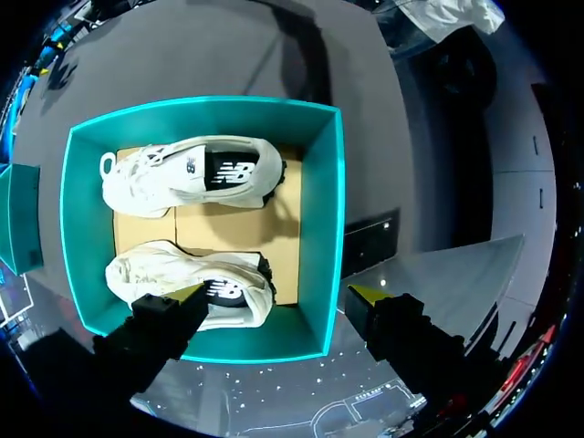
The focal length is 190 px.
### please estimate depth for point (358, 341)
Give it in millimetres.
374 millimeters.

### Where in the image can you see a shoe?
(182, 274)

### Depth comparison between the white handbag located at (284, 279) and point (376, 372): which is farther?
There isn't a white handbag in this view.

